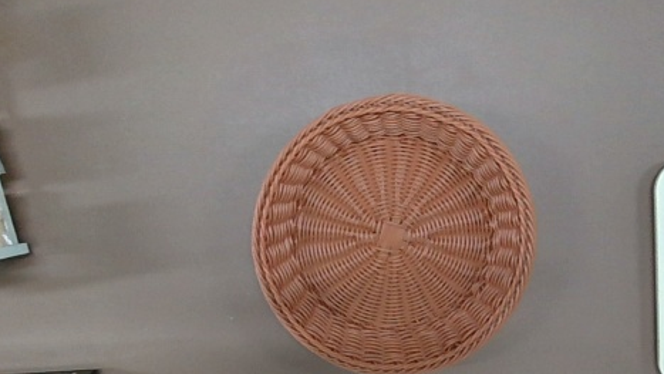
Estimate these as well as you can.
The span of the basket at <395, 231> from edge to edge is 0.29m.
